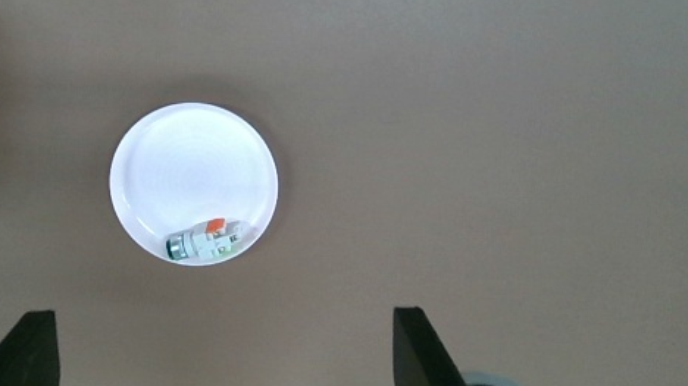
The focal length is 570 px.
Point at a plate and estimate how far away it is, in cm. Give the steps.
Position in the image: (193, 165)
Endpoints: (110, 184), (277, 184)
Size in pixels = 277 - 110 = 167 px
Real size ≈ 18.2 cm
Depth = focal length × real size / size in pixels = 570 × 18.2 / 167 = 62.1 cm
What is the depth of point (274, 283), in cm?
65.3
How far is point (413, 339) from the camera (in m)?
0.129
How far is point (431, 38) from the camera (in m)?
0.601
